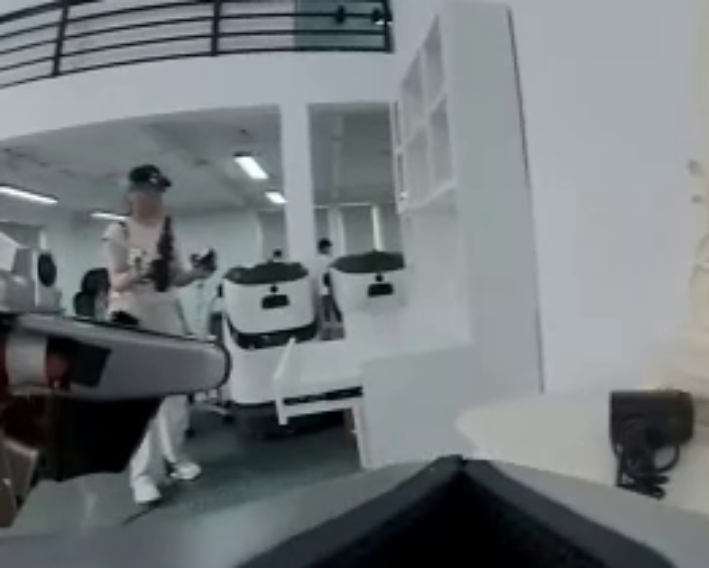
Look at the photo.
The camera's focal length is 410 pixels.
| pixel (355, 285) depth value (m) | 2.4 |
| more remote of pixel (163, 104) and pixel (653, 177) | pixel (163, 104) |
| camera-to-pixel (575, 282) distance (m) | 1.0 |
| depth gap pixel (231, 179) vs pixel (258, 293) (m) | 2.5 |
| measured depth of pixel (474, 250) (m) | 1.2 |
